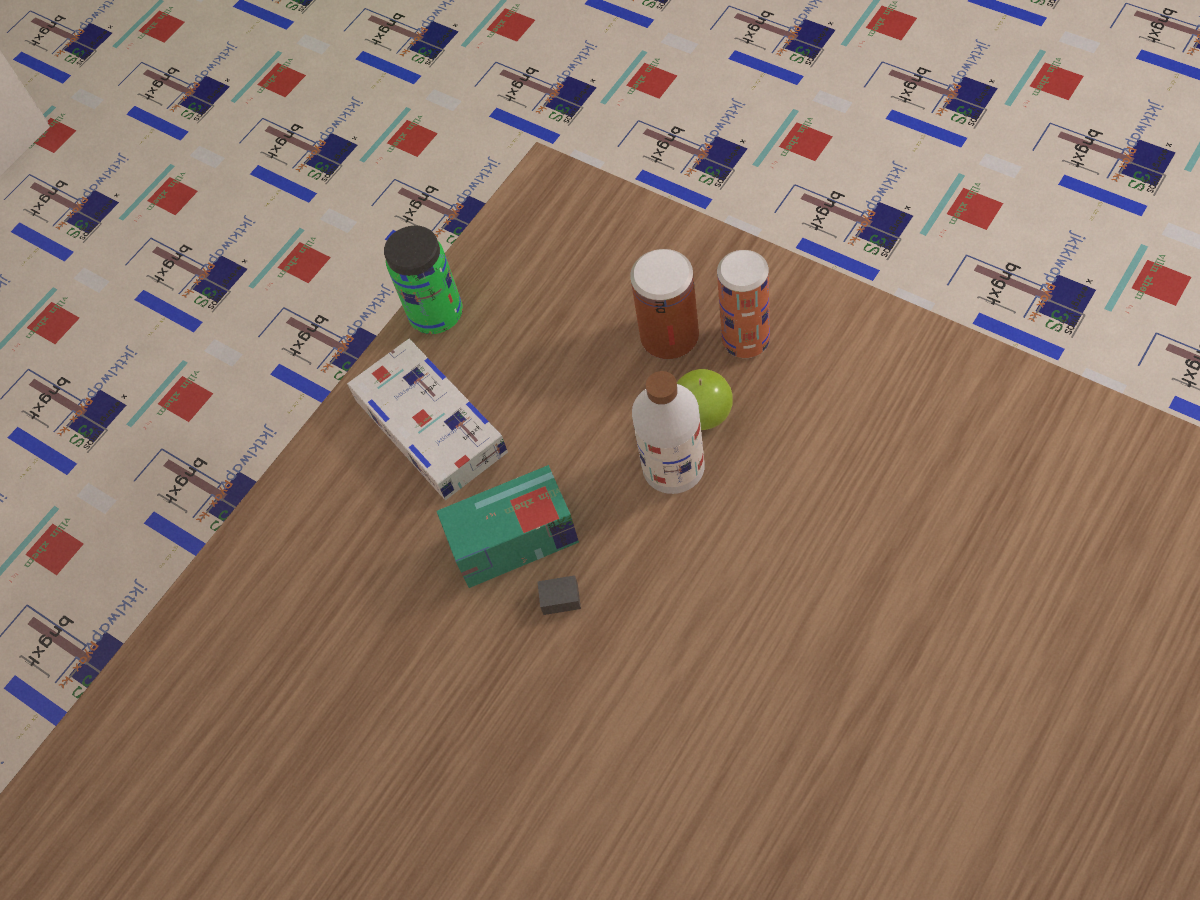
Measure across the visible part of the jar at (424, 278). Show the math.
Physical size ≈ 6.1 cm
Opposite edges: (396, 289), (449, 270)
Apparent size = sqrt((449 - 396)^2 + (289 - 270)^2) = 56 px
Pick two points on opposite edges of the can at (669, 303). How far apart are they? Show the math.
Physical size ≈ 6.3 cm
Opposite edges: (635, 308), (695, 300)
Apparent size = sqrt((695 - 635)^2 + (308 - 300)^2) = 61 px
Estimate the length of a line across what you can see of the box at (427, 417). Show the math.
Physical size ≈ 9.1 cm
Opposite edges: (396, 445), (458, 390)
Apparent size = sqrt((458 - 396)^2 + (445 - 390)^2) = 83 px
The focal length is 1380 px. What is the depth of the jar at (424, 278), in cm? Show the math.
Distance from the camera = focal length * physical size / apparent size = 1380 * 6.1 / 56 = 150.3 cm
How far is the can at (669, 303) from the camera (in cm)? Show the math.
Distance from the camera = focal length * physical size / apparent size = 1380 * 6.3 / 61 = 142.5 cm
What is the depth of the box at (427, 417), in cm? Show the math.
Distance from the camera = focal length * physical size / apparent size = 1380 * 9.1 / 83 = 151.3 cm
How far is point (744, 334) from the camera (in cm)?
148.3
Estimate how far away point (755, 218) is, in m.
2.406
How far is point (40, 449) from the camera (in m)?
2.345
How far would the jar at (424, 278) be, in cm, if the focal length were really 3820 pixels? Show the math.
Distance from the camera = focal length * physical size / apparent size = 3820 * 6.1 / 56 = 416.1 cm
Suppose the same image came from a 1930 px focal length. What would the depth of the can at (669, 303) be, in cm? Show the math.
Distance from the camera = focal length * physical size / apparent size = 1930 * 6.3 / 61 = 199.3 cm
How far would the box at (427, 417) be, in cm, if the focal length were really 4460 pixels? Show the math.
Distance from the camera = focal length * physical size / apparent size = 4460 * 9.1 / 83 = 489.0 cm
